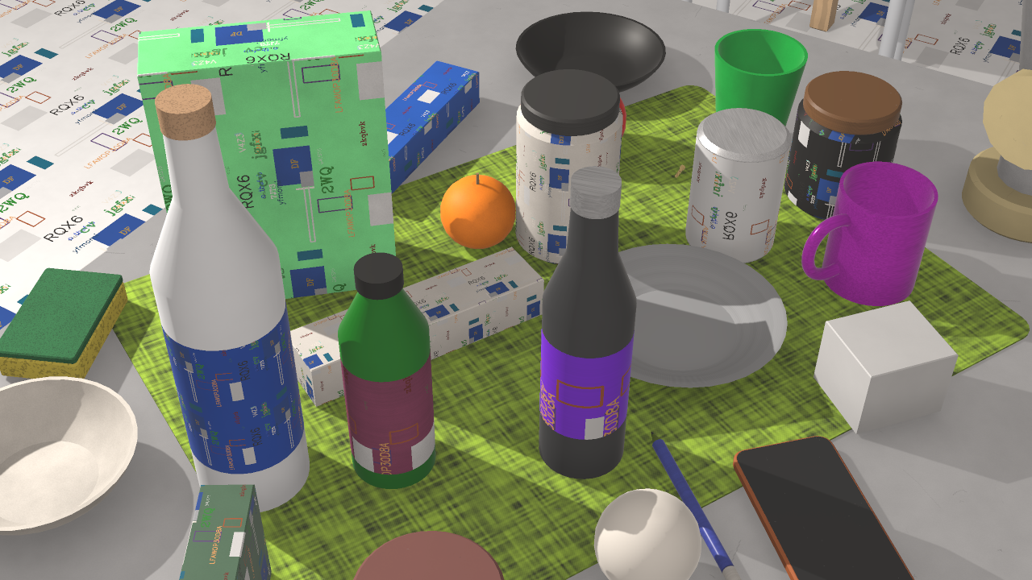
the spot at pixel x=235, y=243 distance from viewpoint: 732 mm
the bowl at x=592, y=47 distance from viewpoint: 1313 mm
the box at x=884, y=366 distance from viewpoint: 884 mm
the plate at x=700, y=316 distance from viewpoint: 1003 mm
